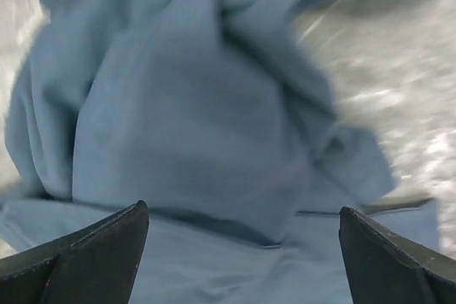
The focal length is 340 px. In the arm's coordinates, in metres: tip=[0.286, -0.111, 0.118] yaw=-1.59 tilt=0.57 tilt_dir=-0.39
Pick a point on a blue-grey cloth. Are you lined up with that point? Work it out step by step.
Blue-grey cloth: pixel (168, 90)
Going straight down, the gripper lands at: (226, 172)
Gap right in the image ≈ -0.029 m
Gap up in the image ≈ 0.049 m
Image right, in the arm's axes = (cos(yaw), sin(yaw)) = (cos(-1.59), sin(-1.59)) = (-0.019, -1.000)
Image up, in the arm's axes = (-sin(yaw), cos(yaw)) = (1.000, -0.019)
Move = gap right * image right + gap up * image up = -0.029 * (-0.019, -1.000) + 0.049 * (1.000, -0.019) = (0.050, 0.028) m
Goal = tip + move = (0.286, -0.111) + (0.050, 0.028) = (0.336, -0.083) m
Distance to move = sqrt(0.050^2 + 0.028^2) = 0.057 m
Lined up (within 0.02 m)? 0.057 >= 0.02, so no
